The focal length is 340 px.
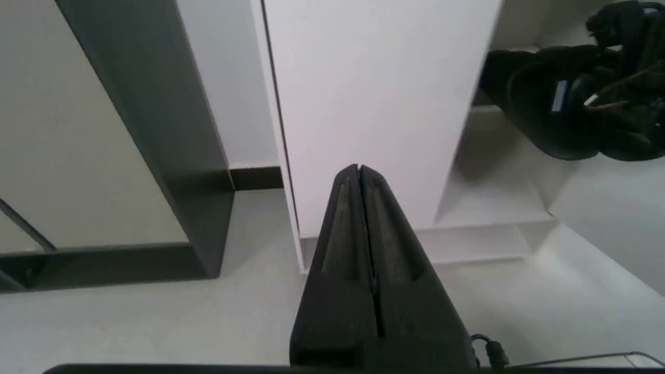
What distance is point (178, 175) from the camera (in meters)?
0.61

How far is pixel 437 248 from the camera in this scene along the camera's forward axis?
819mm

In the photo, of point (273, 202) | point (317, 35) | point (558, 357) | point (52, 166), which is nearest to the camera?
point (317, 35)

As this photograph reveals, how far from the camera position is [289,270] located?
80.6 cm

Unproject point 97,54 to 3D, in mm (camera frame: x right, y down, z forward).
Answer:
(-285, -172, 410)

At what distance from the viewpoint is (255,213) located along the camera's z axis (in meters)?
0.90

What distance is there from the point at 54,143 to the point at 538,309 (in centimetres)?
96.7

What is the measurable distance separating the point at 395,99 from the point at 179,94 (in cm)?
41.3

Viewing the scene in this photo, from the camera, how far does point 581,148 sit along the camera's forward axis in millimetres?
397

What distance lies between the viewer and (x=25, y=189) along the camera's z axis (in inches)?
21.66

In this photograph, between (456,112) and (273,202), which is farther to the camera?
(273,202)

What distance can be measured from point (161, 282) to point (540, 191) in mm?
891

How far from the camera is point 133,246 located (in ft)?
2.19

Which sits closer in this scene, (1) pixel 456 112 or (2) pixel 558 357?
(1) pixel 456 112

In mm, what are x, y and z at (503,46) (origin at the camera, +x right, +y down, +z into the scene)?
(377, -315, 707)

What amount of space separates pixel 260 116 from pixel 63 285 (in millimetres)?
605

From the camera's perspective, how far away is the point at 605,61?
0.39 meters

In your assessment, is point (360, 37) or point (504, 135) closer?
point (360, 37)

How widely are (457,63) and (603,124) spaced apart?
186 millimetres

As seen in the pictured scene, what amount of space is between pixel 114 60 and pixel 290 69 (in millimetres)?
238

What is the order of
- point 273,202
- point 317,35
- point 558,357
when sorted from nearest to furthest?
point 317,35 → point 558,357 → point 273,202

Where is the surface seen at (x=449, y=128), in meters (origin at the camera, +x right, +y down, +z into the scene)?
(0.184, -0.098, 0.506)

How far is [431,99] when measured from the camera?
46.8 cm
